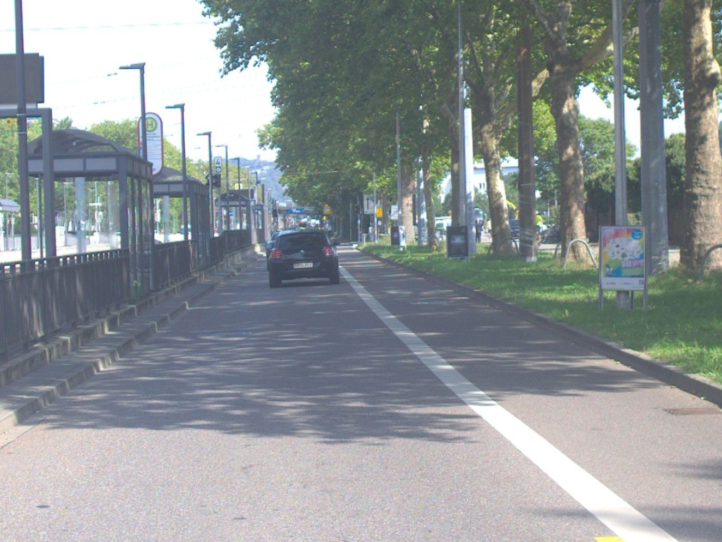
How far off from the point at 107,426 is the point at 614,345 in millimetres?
7881

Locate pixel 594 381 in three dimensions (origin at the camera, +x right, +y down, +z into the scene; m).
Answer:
(2.19, 1.03, 17.55)

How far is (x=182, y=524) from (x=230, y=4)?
49065 millimetres

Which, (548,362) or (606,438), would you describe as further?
(548,362)

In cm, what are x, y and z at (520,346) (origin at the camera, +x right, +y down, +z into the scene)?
(193, 91, 2264)

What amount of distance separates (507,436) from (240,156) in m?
61.2

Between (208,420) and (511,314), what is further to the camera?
(511,314)

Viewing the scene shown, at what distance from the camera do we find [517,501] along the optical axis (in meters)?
10.5

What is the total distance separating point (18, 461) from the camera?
496 inches

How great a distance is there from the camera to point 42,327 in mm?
19608

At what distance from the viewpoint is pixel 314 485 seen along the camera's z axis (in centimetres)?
1110

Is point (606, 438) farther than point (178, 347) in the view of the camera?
No

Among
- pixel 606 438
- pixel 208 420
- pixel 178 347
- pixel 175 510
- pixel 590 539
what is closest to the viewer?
pixel 590 539

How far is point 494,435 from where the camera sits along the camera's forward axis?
13.4 metres

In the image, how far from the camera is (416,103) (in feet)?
261

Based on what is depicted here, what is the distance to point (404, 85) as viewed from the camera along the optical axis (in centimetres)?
7207

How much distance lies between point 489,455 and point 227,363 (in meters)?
9.61

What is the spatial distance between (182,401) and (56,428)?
2.28 metres

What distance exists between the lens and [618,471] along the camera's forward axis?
37.8 ft

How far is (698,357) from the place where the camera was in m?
18.2

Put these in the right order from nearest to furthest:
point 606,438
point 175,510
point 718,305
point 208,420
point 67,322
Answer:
point 175,510 < point 606,438 < point 208,420 < point 67,322 < point 718,305

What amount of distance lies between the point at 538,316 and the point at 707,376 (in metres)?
11.2

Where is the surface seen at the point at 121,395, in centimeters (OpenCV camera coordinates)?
(-230, 118, 1788)
